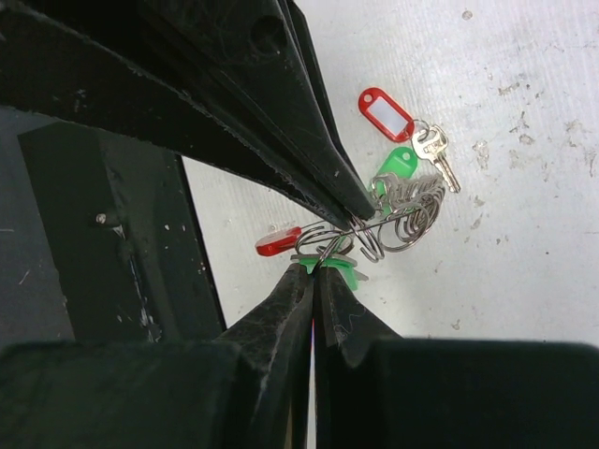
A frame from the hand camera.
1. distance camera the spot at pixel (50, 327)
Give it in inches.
14.5 in
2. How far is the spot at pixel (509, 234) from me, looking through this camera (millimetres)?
291 mm
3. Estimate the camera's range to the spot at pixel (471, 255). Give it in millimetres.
298 mm
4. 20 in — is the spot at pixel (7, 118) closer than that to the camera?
yes
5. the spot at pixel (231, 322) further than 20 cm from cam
yes
